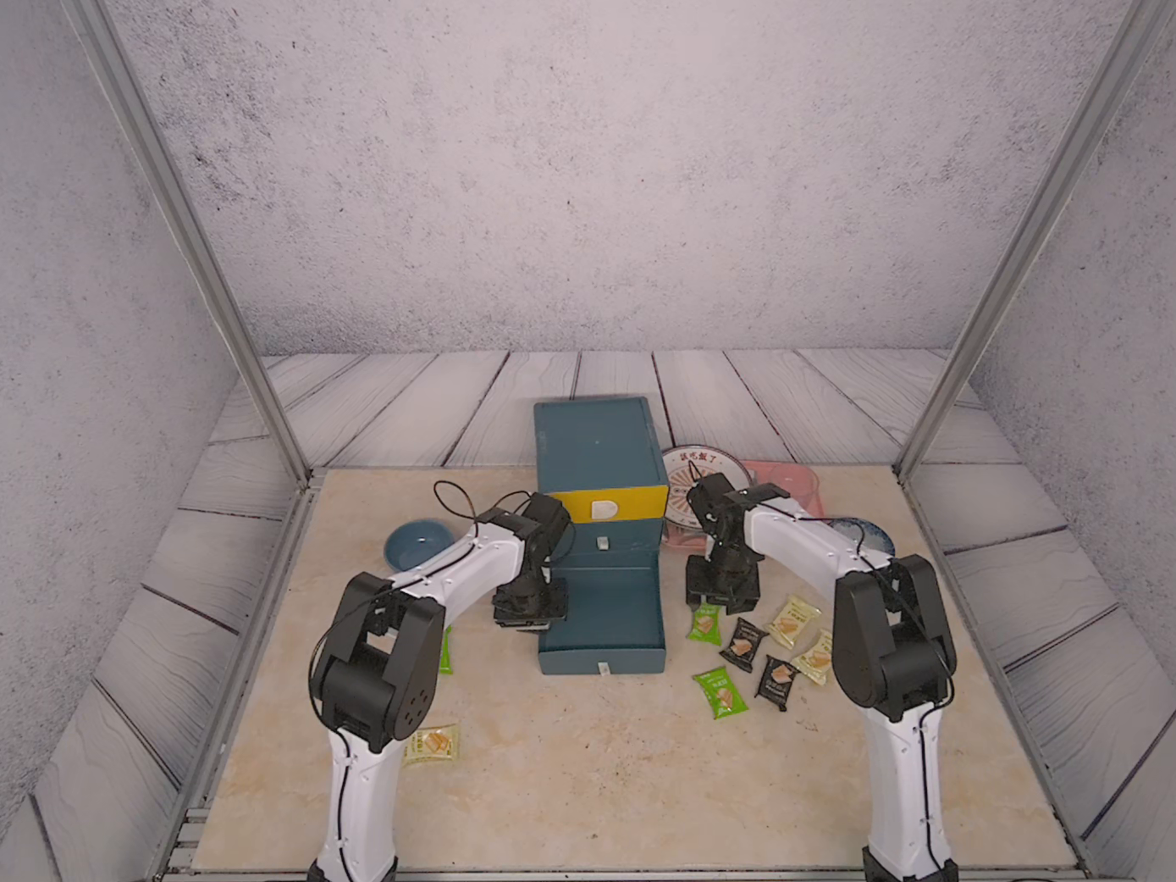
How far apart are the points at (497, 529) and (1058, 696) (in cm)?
82.4
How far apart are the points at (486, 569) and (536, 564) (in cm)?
11.8
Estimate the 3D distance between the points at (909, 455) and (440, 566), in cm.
100.1
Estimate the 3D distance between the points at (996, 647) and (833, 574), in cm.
60.6
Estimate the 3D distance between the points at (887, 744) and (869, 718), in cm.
2.9
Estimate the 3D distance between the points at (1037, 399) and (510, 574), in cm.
80.9
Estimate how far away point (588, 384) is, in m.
1.134
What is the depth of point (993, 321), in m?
1.000
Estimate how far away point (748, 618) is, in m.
1.021
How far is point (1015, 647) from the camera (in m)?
0.978
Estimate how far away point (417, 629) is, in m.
0.543
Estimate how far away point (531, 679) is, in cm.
96.1
